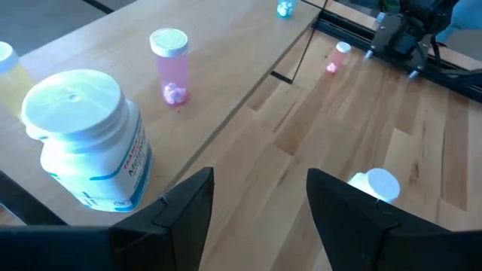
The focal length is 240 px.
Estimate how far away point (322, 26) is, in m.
0.603
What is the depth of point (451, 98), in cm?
52.4
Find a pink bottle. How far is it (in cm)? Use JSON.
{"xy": [169, 44], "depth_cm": 17.3}
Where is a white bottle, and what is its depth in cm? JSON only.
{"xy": [80, 117], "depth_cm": 10.3}
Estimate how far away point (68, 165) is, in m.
0.114
